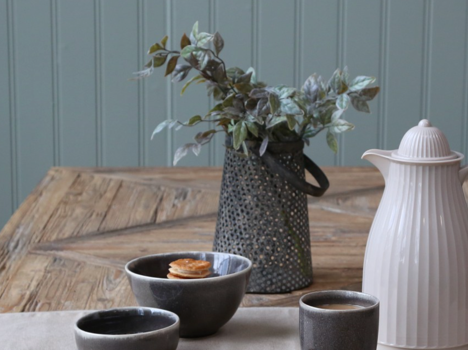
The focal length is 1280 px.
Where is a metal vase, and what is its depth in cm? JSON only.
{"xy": [269, 214], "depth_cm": 170.9}
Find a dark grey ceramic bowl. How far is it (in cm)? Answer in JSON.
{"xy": [191, 293], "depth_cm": 149.1}
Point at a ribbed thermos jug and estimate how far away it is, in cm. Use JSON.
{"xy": [426, 254], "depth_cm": 141.8}
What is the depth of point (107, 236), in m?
2.005
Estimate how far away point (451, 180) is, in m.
1.435
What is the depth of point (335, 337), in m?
1.284
